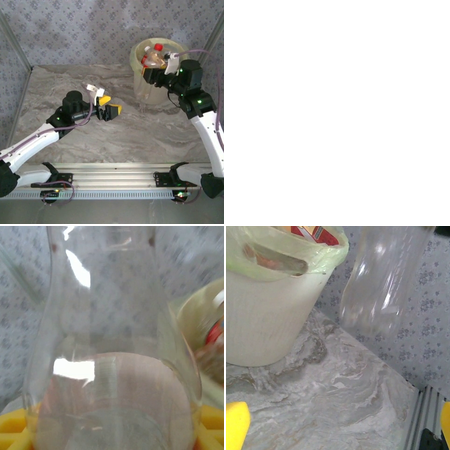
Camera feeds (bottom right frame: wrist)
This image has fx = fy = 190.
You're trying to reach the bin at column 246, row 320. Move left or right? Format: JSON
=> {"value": "left"}
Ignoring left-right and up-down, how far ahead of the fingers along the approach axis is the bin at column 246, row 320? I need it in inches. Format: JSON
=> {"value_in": 9.4}
